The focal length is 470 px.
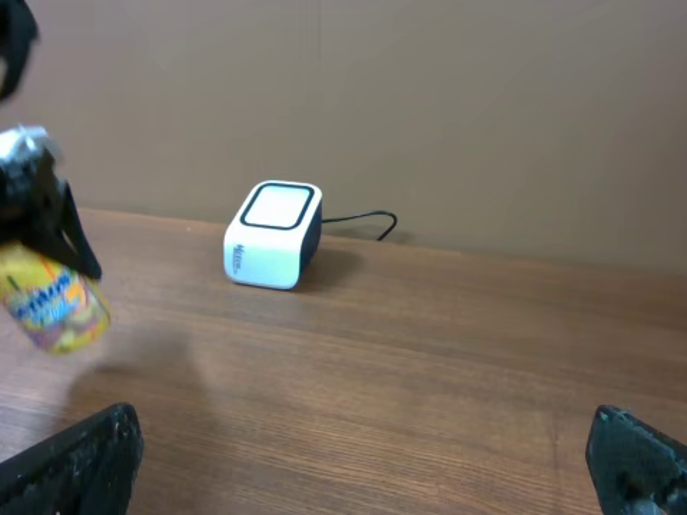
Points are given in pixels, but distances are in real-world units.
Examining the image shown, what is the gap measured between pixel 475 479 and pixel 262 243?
1.031ft

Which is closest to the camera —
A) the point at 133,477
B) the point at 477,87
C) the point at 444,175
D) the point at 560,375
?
the point at 133,477

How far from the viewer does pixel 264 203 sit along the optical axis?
550 millimetres

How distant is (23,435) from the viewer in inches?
13.08

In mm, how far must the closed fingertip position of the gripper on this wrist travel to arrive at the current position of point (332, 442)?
252

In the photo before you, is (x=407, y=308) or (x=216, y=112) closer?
(x=407, y=308)

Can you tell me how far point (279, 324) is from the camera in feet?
1.510

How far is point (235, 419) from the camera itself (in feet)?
1.134

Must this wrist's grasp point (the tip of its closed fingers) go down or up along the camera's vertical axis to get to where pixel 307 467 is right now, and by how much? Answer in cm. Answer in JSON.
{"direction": "down", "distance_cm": 10.4}

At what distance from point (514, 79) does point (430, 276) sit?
0.831ft

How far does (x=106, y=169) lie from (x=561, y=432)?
71.8 centimetres

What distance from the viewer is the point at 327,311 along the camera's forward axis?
0.483m

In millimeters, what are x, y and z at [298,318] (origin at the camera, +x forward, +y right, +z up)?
(471, -45, -61)

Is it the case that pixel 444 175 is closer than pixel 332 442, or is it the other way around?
pixel 332 442

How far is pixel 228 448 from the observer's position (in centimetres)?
32.2

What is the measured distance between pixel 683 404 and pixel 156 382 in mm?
427

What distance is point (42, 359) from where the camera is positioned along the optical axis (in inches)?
16.08

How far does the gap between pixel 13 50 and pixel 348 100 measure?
0.378 meters

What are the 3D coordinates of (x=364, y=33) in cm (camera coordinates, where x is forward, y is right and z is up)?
(56.0, 2.6, 27.2)

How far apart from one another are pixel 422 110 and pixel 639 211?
296mm

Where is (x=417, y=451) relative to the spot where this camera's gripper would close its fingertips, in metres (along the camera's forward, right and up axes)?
(0.225, 0.047, -0.100)

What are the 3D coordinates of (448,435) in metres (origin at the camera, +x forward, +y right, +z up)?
(0.333, 0.076, -0.129)

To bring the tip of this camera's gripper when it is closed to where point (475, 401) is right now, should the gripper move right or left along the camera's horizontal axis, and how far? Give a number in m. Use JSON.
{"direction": "right", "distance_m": 0.101}

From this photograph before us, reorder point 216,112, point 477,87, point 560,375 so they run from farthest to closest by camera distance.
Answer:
point 216,112 > point 477,87 > point 560,375

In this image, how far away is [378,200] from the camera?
0.643 metres

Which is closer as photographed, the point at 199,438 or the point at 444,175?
the point at 199,438

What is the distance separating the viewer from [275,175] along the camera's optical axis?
66.8 cm
